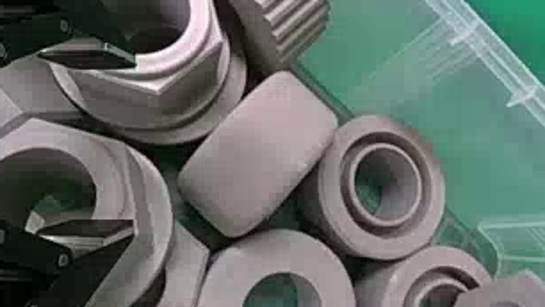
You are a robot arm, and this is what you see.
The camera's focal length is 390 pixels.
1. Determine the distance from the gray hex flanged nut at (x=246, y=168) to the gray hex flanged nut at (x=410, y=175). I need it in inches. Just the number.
5.2
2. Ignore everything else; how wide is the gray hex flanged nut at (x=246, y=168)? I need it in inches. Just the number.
2.0
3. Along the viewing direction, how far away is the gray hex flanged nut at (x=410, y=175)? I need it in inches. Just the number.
10.9
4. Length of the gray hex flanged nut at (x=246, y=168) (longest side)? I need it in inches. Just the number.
3.5
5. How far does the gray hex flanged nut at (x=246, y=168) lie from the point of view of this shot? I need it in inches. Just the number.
7.9
